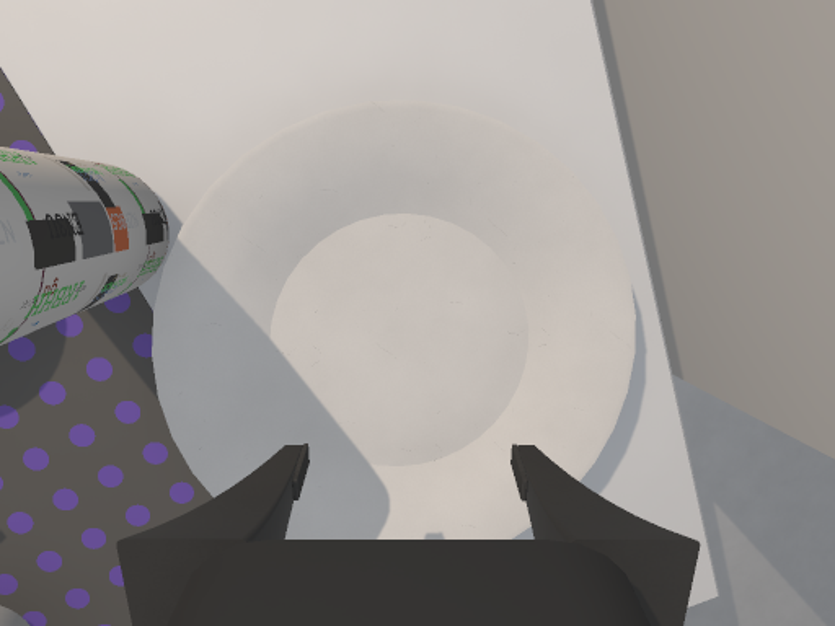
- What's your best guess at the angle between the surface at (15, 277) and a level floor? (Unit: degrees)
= 90
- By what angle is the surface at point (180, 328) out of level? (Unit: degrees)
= 21
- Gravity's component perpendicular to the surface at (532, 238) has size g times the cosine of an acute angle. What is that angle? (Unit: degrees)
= 21
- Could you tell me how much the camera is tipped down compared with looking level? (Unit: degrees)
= 77
